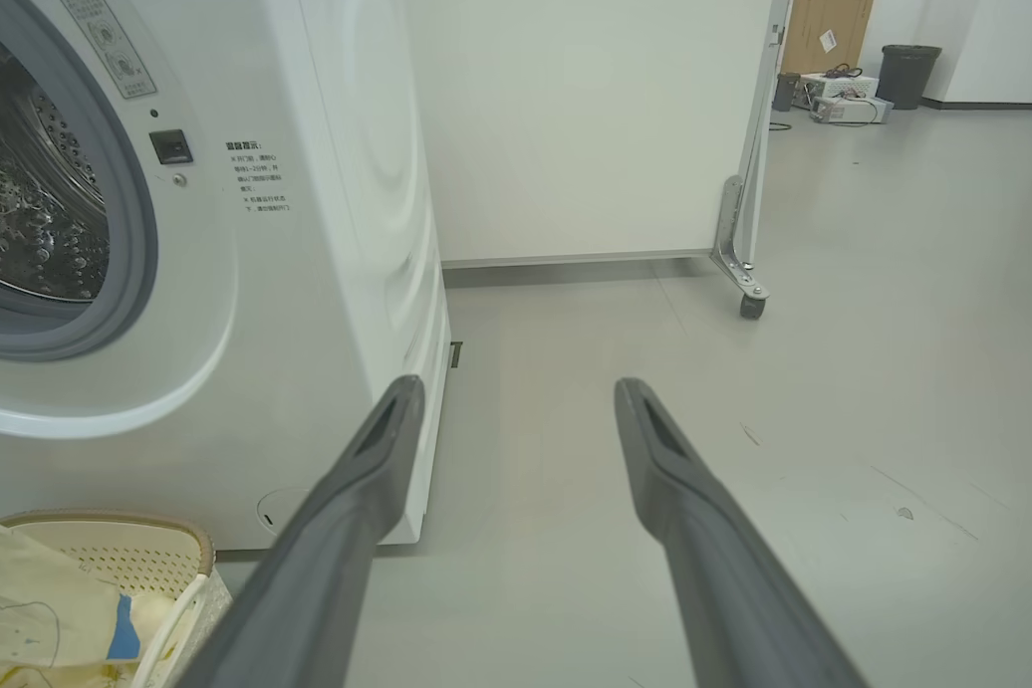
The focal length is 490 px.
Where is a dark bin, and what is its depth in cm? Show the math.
Position in the image: (903, 73)
Edge pixels: (879, 73), (928, 79)
Size in pixels = sqrt((928 - 879)^2 + (79 - 73)^2) = 49 px
Actual size ≈ 24.6 cm
Distance = focal length * actual size / size in pixels = 490 * 24.6 / 49 = 246.0 cm
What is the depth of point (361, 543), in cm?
7.1
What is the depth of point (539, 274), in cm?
111.7
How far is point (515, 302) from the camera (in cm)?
102.2
